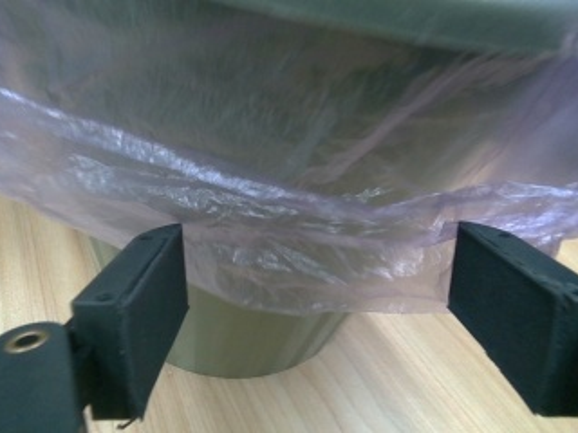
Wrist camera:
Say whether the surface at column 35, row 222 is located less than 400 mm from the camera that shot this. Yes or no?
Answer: Yes.
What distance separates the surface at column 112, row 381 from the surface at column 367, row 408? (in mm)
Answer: 178 mm.
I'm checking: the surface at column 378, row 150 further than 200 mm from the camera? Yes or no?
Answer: No.
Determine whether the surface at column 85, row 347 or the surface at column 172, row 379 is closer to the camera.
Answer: The surface at column 85, row 347.
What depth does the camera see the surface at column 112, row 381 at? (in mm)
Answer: 70 mm.
